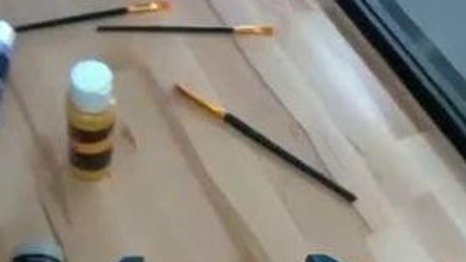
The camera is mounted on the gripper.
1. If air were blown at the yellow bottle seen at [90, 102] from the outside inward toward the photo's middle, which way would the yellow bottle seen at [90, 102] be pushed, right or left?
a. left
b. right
b
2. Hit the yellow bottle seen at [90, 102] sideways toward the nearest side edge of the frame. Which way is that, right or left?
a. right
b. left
b
